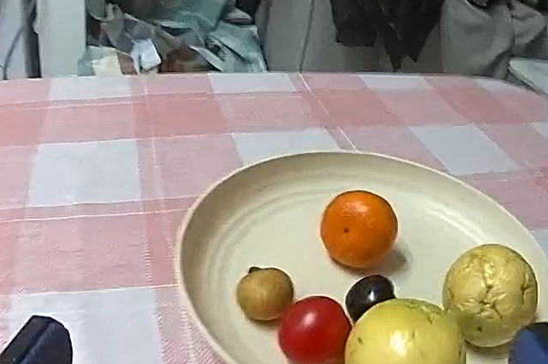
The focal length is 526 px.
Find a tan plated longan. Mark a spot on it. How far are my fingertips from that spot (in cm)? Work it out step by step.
Where the fingertips would meet: pixel (289, 306), depth ≈ 13.1 cm
Tan plated longan: pixel (265, 293), depth ≈ 23.2 cm
Forward = object depth - fingertip depth = 23.2 - 13.1 = 10.1 cm
Right of the fingertips ≈ -1.1 cm
Down from the fingertips ≈ 2.1 cm
Distance = √(forward² + right² + down²) = √(10.1² + (-1.1)² + 2.1²) = 10.4 cm
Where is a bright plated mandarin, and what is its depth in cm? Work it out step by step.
Location: (359, 229)
Opposite edges: (319, 231), (398, 231)
Span in pixels = 398 - 319 = 79 px
True span ≈ 4.1 cm
Depth = focal length × true span / span in pixels = 526 × 4.1 / 79 = 27.3 cm
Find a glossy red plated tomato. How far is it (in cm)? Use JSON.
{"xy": [313, 333], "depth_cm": 20.9}
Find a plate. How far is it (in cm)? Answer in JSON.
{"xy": [218, 233], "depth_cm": 28.4}
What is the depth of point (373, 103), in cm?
47.9
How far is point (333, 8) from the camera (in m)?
1.07
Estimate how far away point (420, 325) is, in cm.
18.7
